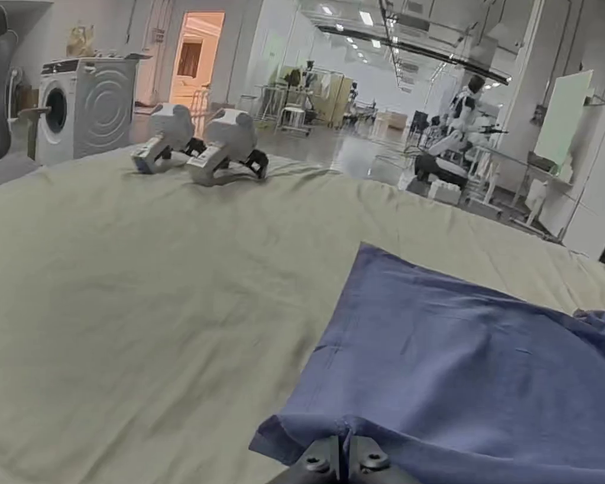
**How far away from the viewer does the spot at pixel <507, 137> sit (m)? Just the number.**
4.92

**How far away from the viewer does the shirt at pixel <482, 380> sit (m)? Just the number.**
0.30

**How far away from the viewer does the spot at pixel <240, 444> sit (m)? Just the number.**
0.21

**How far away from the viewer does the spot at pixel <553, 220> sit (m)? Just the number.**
3.28

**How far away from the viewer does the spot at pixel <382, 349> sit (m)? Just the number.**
0.33

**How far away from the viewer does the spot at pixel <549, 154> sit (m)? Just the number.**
3.30

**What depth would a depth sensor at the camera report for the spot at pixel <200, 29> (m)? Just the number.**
6.41

